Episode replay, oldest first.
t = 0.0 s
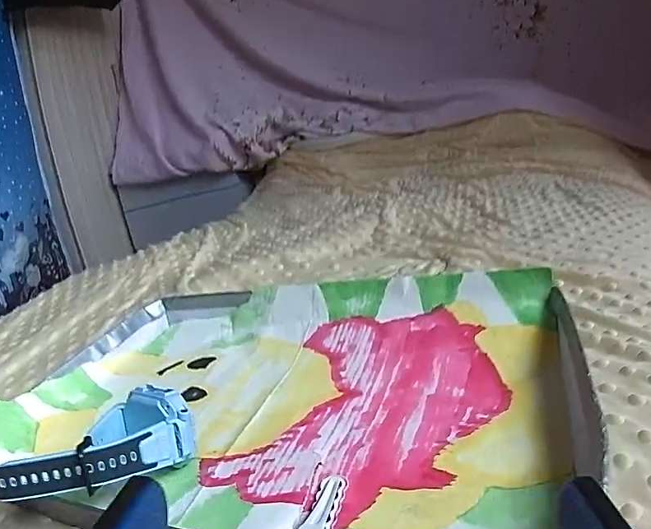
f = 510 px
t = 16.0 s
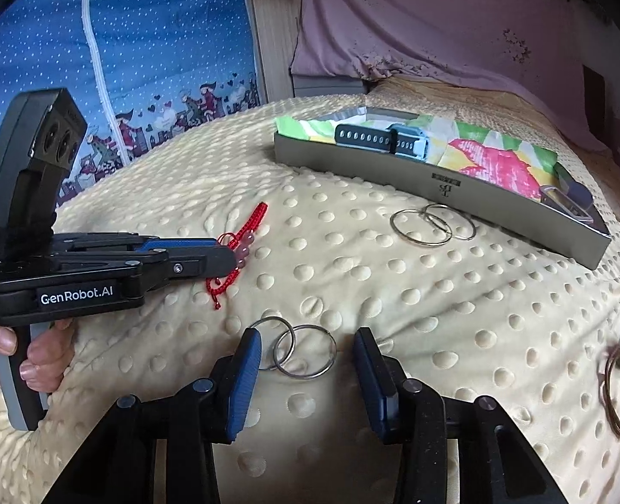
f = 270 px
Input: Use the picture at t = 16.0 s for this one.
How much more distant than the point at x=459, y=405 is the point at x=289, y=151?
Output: 19.2 centimeters more distance.
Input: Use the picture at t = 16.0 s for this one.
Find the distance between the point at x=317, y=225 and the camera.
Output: Estimated at 17.0 centimeters.
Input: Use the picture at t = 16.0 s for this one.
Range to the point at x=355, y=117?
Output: Its depth is about 40.0 centimeters.
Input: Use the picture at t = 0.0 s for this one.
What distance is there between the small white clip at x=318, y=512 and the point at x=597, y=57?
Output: roughly 154.3 centimeters
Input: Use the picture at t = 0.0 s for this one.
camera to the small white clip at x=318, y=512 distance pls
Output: It's about 20.8 centimeters away.
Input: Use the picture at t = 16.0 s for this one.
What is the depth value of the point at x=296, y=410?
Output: 8.9 centimeters or so.
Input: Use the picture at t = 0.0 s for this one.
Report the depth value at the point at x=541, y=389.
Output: 26.7 centimeters from the camera.
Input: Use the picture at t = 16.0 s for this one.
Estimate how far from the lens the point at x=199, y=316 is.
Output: The camera is 13.1 centimeters from the point at x=199, y=316.
